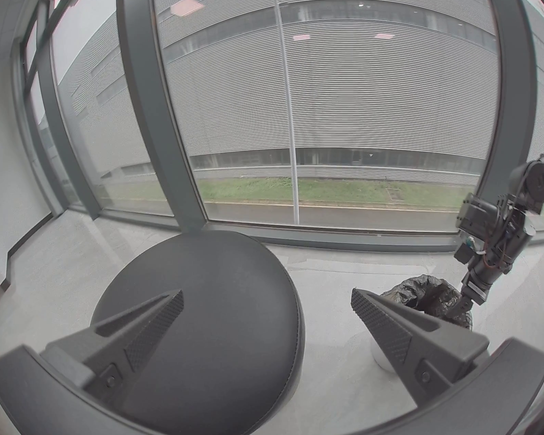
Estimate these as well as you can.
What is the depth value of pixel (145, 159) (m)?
~0.89 m.

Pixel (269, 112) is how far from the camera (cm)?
~60 cm.

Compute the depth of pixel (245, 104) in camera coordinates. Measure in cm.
~59 cm.

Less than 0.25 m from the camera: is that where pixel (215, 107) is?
No.

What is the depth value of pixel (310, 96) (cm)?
~53 cm.

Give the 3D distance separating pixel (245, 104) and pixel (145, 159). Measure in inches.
~29 in.

